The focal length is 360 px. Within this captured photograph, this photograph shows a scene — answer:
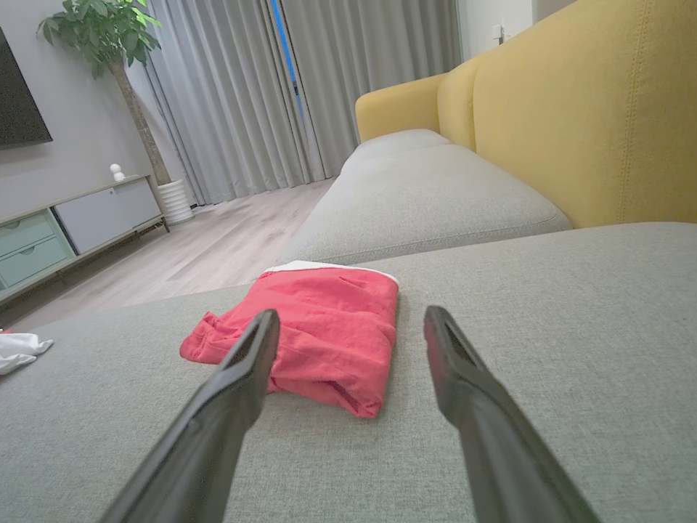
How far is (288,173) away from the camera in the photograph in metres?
3.816

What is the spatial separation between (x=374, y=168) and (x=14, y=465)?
1.126 m

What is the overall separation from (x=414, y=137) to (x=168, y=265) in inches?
62.91

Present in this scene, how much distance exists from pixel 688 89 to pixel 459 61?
128.75 inches

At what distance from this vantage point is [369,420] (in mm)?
223

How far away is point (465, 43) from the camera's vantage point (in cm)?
295.0

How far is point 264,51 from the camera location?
11.311 feet

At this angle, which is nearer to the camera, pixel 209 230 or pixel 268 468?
pixel 268 468

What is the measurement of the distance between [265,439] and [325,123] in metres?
3.701

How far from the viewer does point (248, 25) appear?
3.391 m

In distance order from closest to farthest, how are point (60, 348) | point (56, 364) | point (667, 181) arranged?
point (56, 364) → point (60, 348) → point (667, 181)

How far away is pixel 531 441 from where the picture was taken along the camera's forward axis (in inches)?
2.45

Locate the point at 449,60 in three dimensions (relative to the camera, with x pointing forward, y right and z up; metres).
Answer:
(3.306, 0.894, 1.784)

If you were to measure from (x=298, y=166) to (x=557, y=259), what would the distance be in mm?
3633

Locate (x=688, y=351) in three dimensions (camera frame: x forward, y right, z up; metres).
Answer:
(0.221, 0.221, -0.058)

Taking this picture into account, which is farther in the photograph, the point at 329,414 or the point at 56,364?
the point at 56,364

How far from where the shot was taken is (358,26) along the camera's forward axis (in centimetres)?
329.3

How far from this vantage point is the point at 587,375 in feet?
0.725

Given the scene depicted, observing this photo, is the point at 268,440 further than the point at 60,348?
No

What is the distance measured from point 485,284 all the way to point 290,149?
3.661 metres

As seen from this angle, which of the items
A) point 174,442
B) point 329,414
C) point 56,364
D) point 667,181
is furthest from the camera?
point 667,181

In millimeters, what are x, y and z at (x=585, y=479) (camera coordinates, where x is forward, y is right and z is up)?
(166, 118, -108)

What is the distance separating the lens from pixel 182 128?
148.72 inches
